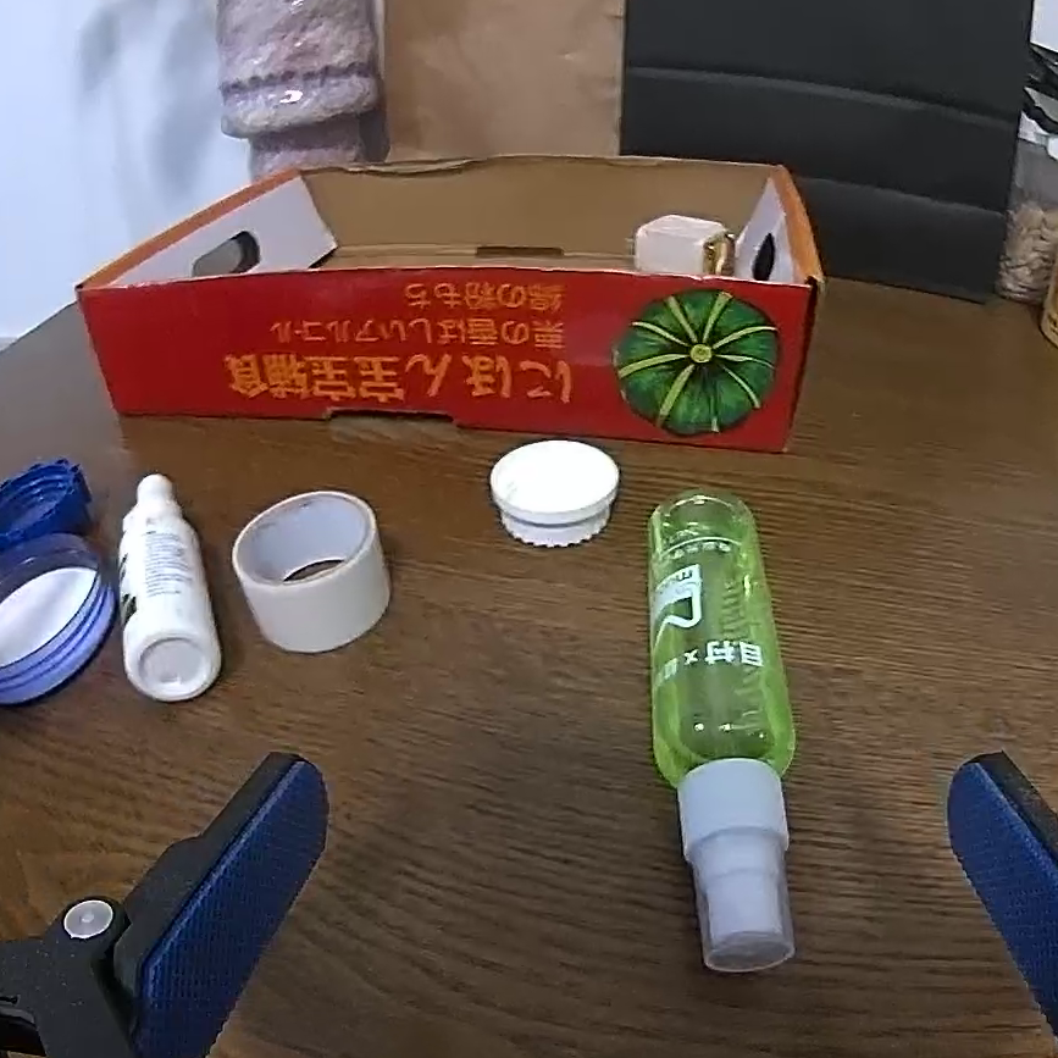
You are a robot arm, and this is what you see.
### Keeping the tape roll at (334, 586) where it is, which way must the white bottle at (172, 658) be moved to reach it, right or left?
Right

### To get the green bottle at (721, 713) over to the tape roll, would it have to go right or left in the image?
Left

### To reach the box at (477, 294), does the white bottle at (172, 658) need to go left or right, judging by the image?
Right

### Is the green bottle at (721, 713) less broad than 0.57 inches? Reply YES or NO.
NO

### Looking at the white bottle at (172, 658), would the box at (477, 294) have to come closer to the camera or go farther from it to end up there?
Closer

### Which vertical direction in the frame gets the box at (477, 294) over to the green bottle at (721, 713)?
Down

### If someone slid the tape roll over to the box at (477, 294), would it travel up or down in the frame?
Up

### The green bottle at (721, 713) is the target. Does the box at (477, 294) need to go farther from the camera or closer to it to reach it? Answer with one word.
Closer

